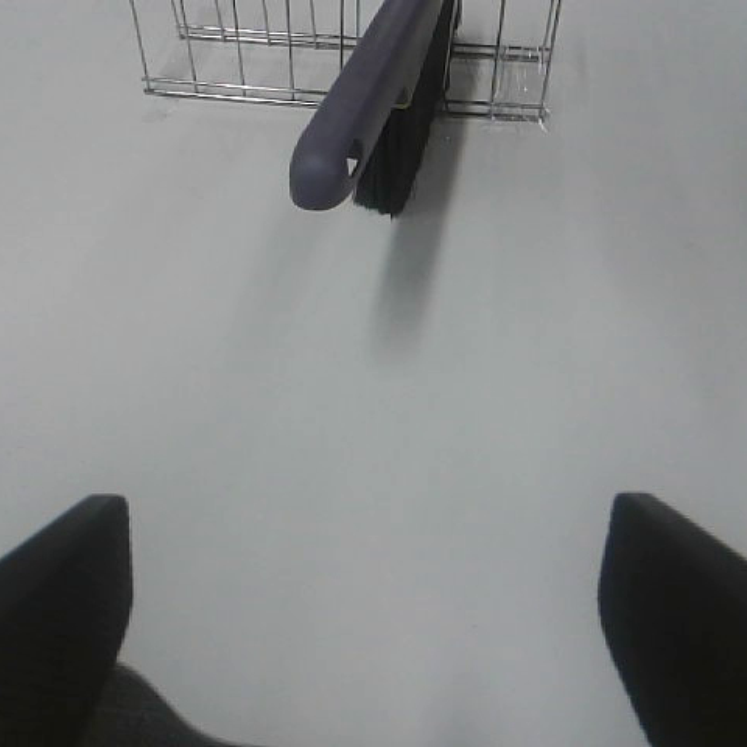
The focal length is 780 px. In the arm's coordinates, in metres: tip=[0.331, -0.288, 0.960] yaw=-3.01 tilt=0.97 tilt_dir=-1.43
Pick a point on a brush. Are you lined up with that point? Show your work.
Brush: pixel (382, 94)
Spot straight below the gripper: below the image
Offset right in the image: about 0.012 m
Offset up in the image: about 0.266 m
Image right, in the arm's axes = (cos(yaw), sin(yaw)) = (cos(-3.01), sin(-3.01)) = (-0.991, -0.131)
Image up, in the arm's axes = (-sin(yaw), cos(yaw)) = (0.131, -0.991)
Move = offset right * image right + offset up * image up = 0.012 * (-0.991, -0.131) + 0.266 * (0.131, -0.991) = (0.023, -0.265) m
Goal = tip + move = (0.331, -0.288) + (0.023, -0.265) = (0.354, -0.553) m
Distance to move = sqrt(0.023^2 + (-0.265)^2) = 0.266 m
Lined up (within 0.02 m)? 0.266 >= 0.02, so no
